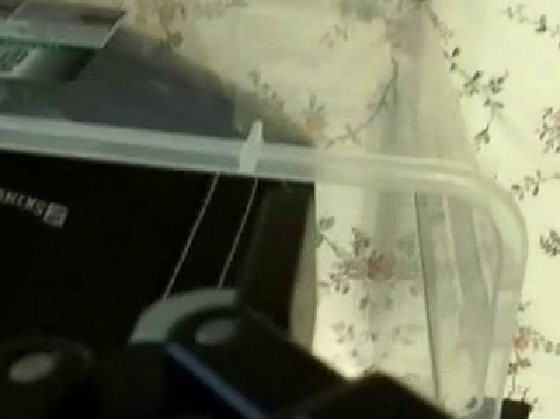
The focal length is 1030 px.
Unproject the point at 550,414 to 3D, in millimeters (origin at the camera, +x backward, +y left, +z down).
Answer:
(-750, -198, 149)

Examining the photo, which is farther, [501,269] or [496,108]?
[496,108]

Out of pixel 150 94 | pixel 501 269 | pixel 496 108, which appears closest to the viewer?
pixel 501 269

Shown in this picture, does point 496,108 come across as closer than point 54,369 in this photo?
No

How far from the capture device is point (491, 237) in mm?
400

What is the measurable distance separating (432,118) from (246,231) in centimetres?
13.2

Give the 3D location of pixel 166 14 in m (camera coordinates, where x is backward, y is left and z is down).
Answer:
(-0.640, 0.069, -0.121)

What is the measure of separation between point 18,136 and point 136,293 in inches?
6.92

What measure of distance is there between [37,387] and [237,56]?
554 mm

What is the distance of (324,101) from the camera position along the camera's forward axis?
66.1 cm

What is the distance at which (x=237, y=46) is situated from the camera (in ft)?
2.12

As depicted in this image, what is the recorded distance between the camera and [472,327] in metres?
0.44

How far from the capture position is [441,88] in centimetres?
62.9

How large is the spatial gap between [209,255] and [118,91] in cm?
15.6

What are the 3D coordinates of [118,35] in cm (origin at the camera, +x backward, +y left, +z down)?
(-50.0, 7.6, -8.4)

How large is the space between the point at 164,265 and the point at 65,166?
2.97 inches

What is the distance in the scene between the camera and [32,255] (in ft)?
1.77

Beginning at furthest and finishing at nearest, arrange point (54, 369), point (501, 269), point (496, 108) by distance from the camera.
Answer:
point (496, 108)
point (501, 269)
point (54, 369)

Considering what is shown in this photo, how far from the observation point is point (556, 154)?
63.9 cm

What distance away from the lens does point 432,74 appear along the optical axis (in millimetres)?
625

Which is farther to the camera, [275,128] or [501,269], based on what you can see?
[275,128]

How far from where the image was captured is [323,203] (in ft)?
2.30

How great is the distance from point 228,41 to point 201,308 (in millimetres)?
537
